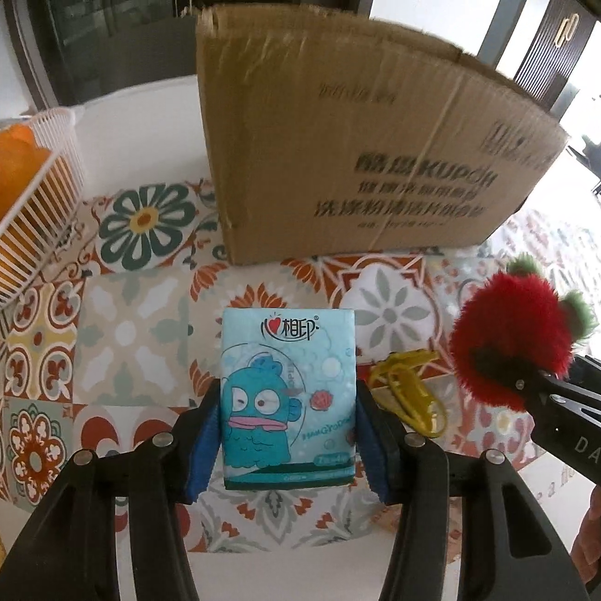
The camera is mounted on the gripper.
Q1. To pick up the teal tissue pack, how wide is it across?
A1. 1.9 inches

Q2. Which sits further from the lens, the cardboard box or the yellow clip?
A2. the yellow clip

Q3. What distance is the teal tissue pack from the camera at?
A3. 3.9 inches

